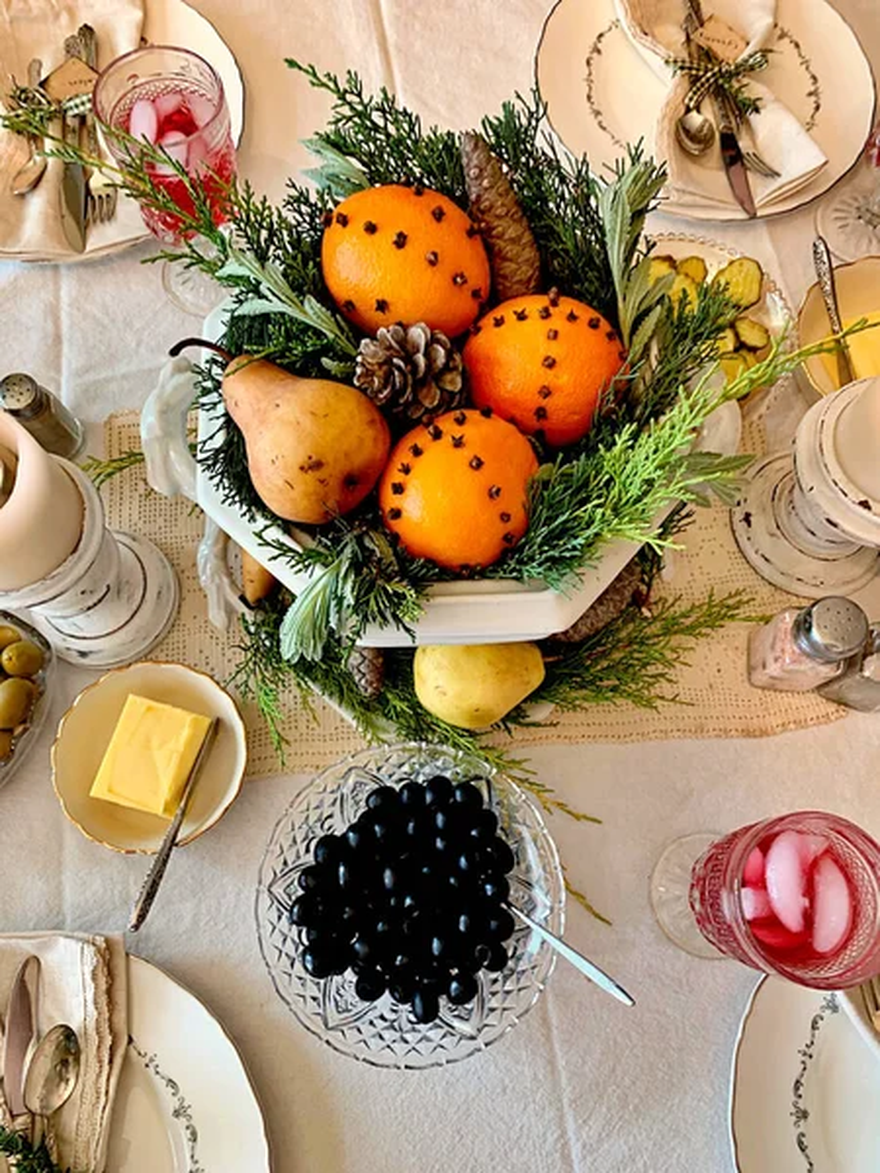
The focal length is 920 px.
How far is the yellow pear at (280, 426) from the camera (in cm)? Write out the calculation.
Edges: (195, 339), (313, 526)
Physical size across the line of sight ≈ 11.7 cm
Size in the image = √((313 − 195)² + (526 − 339)²) = 221 px
Distance from the camera = focal length × physical size / size in the image = 920 × 11.7 / 221 = 48.7 cm
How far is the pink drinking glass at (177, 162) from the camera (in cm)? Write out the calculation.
Edges: (107, 66), (206, 290)
Physical size across the line of sight ≈ 20.7 cm
Size in the image = √((206 − 107)² + (290 − 66)²) = 245 px
Distance from the camera = focal length × physical size / size in the image = 920 × 20.7 / 245 = 77.7 cm
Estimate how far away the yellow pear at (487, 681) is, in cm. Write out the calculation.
Edges: (413, 681), (545, 676)
Physical size across the line of sight ≈ 8.5 cm
Size in the image = √((545 − 413)² + (681 − 676)²) = 132 px
Distance from the camera = focal length × physical size / size in the image = 920 × 8.5 / 132 = 59.2 cm
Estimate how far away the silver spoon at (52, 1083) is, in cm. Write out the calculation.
Edges: (66, 1024), (35, 1144)
Physical size across the line of sight ≈ 8.0 cm
Size in the image = √((66 − 35)² + (1144 − 1024)²) = 124 px
Distance from the camera = focal length × physical size / size in the image = 920 × 8.0 / 124 = 59.4 cm
